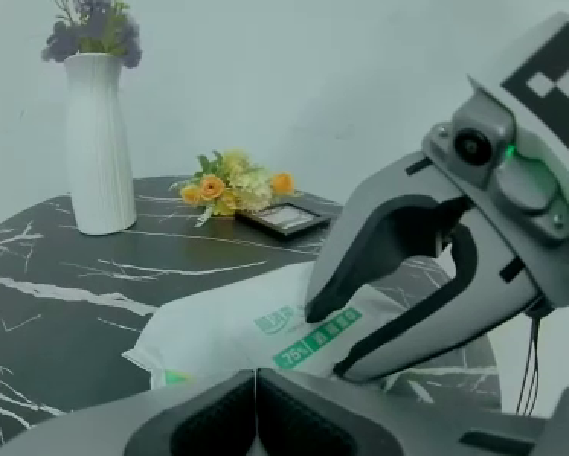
Q: Is the spot at pixel (221, 179) less than 70 centimeters away from where the picture was taken? True or false?
A: True
Q: Which is nearer in depth, the spot at pixel (159, 160) or the pack at pixel (214, 328)?
A: pack at pixel (214, 328)
Q: Say which is nearer to the lens: the spot at pixel (167, 420) or the spot at pixel (266, 350).
A: spot at pixel (167, 420)
